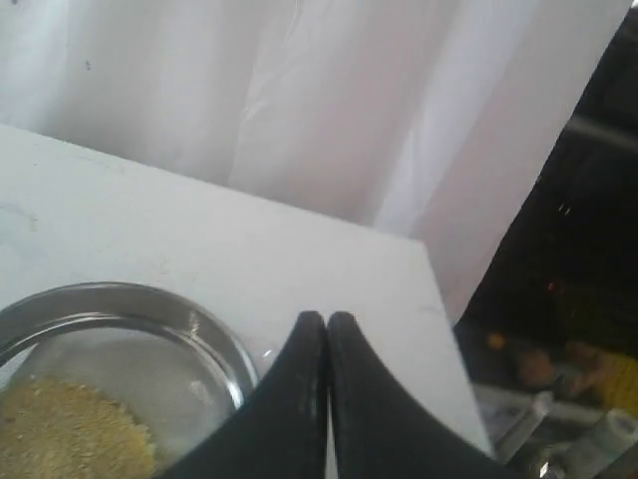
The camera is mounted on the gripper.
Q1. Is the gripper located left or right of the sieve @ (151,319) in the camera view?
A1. right

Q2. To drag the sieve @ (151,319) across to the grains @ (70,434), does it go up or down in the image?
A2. down

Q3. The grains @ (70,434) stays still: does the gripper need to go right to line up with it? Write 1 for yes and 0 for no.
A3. 0

